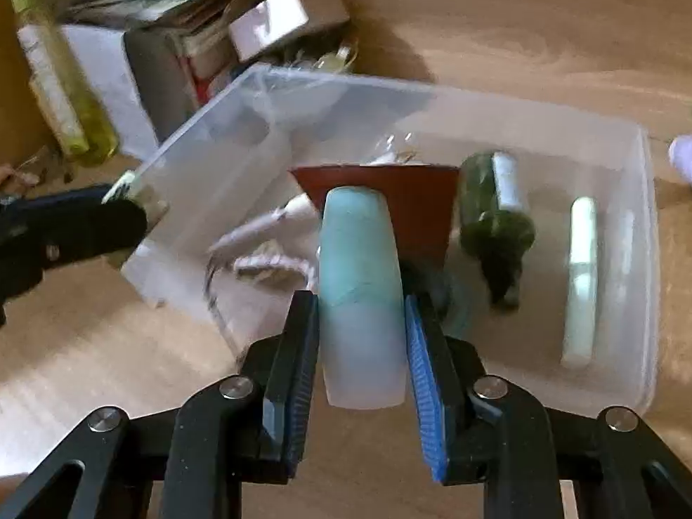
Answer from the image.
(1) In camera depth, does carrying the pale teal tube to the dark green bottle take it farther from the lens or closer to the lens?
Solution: Farther.
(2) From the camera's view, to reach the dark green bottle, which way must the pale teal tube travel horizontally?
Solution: Right.
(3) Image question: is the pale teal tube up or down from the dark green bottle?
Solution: Down.
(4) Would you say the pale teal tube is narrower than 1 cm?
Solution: No.
